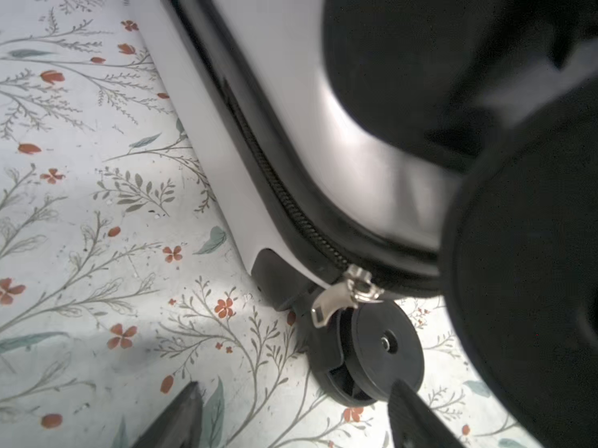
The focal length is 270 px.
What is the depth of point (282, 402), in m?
0.165
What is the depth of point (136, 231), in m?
0.183
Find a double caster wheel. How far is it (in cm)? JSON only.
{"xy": [366, 350], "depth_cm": 14.8}
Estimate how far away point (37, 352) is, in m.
0.137
